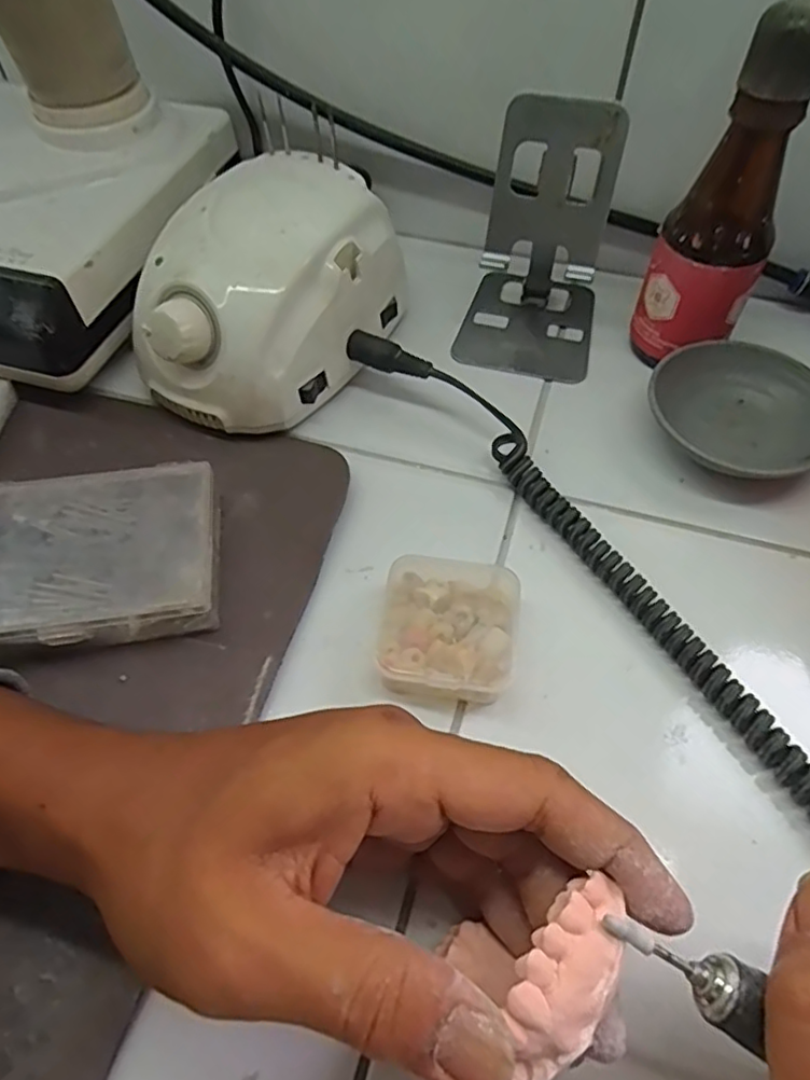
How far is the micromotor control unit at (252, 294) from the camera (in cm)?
34.5
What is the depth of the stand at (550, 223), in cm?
34.7
